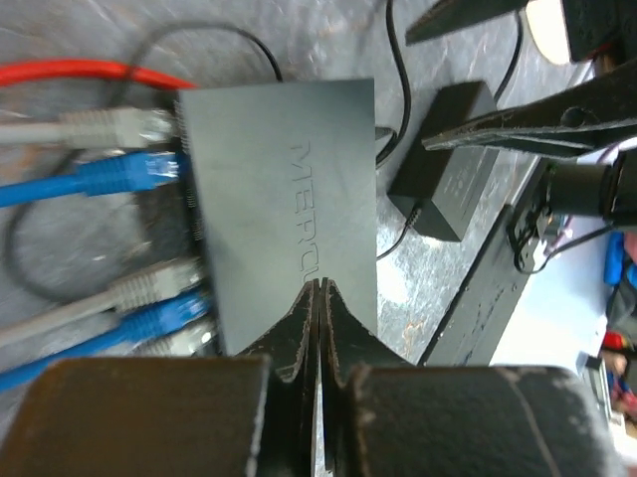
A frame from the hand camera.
sensor-to-single switch at (284, 189) distance: 170 millimeters
sensor-to-point (483, 59) distance: 341 millimeters
sensor-to-point (2, 84) distance: 127 millimeters
sensor-to-point (222, 225) distance: 153 millimeters
